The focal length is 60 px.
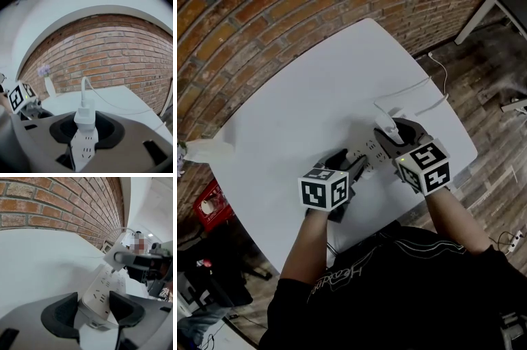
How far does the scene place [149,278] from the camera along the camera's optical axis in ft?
0.36

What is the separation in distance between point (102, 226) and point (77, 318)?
0.93 metres

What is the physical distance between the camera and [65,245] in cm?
27.1

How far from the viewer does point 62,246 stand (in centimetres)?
25.0

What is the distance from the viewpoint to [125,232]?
214.0 centimetres

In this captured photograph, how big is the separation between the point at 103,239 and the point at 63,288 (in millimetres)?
1198

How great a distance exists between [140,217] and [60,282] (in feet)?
11.15

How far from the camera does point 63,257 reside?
0.672 ft

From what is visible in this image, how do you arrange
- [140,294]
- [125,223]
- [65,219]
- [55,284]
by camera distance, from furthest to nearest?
[125,223], [65,219], [140,294], [55,284]

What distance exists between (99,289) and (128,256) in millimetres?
87

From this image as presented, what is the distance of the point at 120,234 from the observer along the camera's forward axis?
7.139 ft

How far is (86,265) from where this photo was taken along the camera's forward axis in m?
0.23

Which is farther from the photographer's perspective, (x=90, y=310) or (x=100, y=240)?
(x=100, y=240)

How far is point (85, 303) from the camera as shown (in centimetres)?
8.0

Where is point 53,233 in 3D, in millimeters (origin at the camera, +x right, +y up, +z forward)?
(-181, 156, 296)

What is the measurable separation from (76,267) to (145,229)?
336.5 centimetres

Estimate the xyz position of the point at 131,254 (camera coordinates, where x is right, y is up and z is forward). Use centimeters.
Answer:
(9.0, 1.8, 10.5)

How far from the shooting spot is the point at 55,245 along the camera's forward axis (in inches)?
9.20

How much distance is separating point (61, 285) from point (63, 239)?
0.822 feet

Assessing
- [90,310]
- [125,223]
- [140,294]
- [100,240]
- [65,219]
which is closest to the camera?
[90,310]

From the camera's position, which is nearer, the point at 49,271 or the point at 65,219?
the point at 49,271

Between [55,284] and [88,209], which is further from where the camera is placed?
[88,209]

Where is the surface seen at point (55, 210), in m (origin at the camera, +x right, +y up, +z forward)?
(-0.173, 0.280, 0.260)
